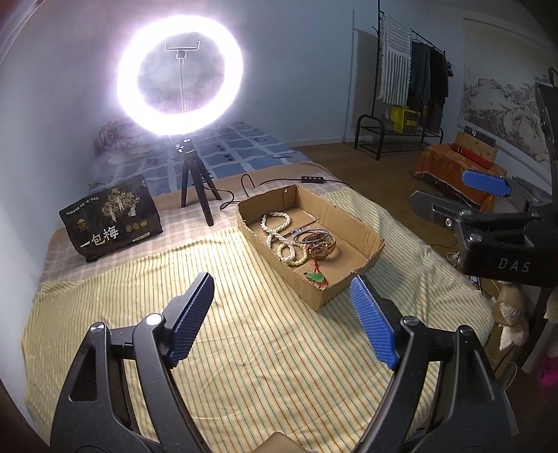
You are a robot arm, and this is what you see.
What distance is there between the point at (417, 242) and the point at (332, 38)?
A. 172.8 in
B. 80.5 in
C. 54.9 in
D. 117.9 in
B.
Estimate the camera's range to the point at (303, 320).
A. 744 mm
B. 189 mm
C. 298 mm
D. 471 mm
C.
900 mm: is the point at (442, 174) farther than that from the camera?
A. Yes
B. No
A.
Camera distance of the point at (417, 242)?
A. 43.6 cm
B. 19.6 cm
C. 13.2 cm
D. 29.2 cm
A.
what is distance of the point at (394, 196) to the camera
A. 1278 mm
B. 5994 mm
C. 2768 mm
A.
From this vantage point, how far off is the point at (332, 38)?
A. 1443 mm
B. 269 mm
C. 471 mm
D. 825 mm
A.
